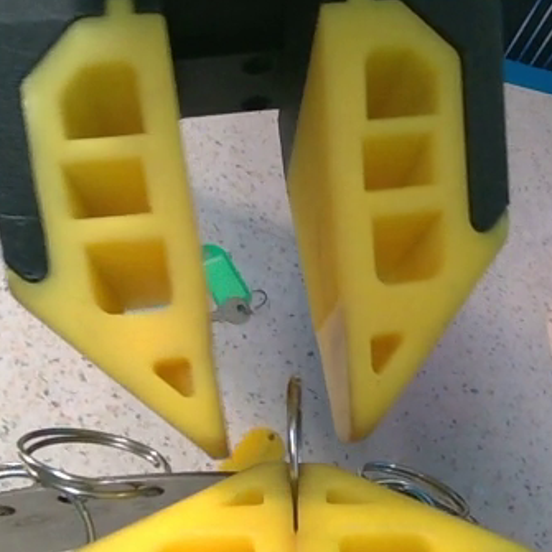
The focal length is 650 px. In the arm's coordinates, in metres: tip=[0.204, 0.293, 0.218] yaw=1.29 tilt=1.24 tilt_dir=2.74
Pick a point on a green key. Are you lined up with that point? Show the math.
Green key: pixel (228, 282)
Spot straight below the gripper: below the picture
Error right in the picture ≈ 0.027 m
Error up in the picture ≈ 0.216 m
Picture right, in the arm's axes = (cos(yaw), sin(yaw)) = (cos(1.29), sin(1.29)) = (0.277, 0.961)
Picture up, in the arm's axes = (-sin(yaw), cos(yaw)) = (-0.961, 0.277)
Move = error right × picture right + error up × picture up = 0.027 × (0.277, 0.961) + 0.216 × (-0.961, 0.277) = (-0.200, 0.086) m
Target = tip + move = (0.204, 0.293) + (-0.200, 0.086) = (0.004, 0.379) m
Distance to move = √((-0.200)² + 0.086²) = 0.218 m
Lined up (within 0.02 m)? 0.218 ≥ 0.02, so no
